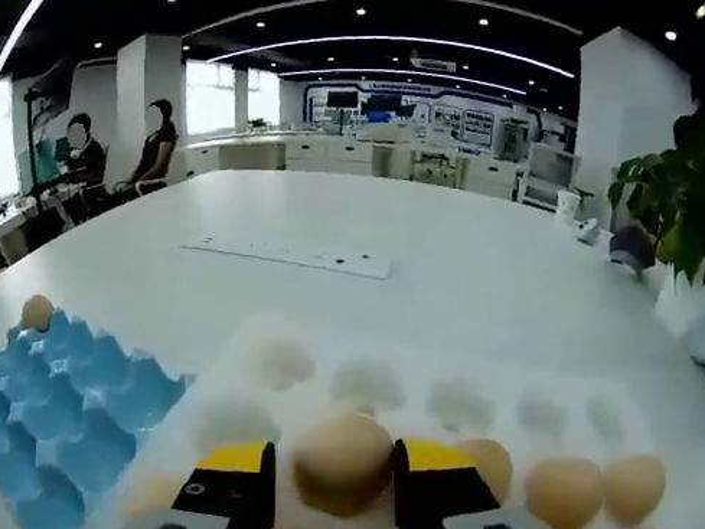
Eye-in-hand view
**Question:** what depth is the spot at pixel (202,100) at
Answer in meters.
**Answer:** 4.77 meters

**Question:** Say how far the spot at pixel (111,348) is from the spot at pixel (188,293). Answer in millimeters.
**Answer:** 125 millimeters

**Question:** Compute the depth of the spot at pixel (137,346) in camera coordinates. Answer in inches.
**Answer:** 8 inches

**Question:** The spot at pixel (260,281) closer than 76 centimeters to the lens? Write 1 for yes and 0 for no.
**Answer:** 1

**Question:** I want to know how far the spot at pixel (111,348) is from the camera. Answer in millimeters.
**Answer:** 160 millimeters

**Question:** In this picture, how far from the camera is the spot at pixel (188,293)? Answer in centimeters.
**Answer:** 28 centimeters

